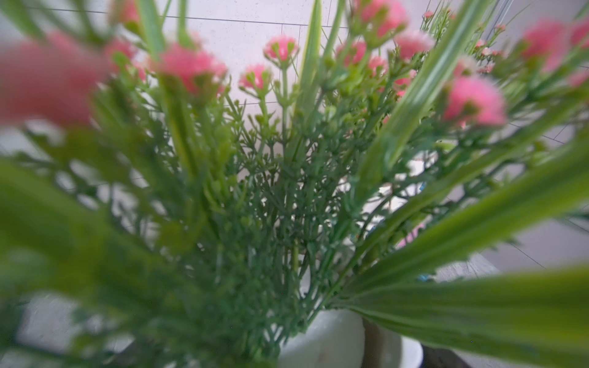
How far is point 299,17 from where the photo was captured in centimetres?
38.1

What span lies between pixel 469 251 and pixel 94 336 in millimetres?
100

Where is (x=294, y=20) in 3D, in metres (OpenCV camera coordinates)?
(0.011, -0.293, 0.380)

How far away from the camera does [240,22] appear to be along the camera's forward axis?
35.5 cm

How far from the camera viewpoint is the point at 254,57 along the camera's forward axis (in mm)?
395

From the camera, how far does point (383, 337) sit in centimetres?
7.7

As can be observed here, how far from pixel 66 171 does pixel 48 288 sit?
0.024 meters

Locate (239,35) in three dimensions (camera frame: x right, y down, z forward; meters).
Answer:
(-0.087, -0.256, 0.365)

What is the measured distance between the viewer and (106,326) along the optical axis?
0.162 feet

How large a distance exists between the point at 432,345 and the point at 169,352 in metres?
0.087

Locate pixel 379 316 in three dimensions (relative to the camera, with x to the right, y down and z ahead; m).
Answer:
(0.037, 0.048, 0.083)

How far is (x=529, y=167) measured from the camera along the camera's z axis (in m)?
0.043

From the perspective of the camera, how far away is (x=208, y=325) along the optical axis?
2.92 inches

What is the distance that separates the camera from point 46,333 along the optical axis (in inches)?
14.98

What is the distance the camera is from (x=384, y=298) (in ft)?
0.257
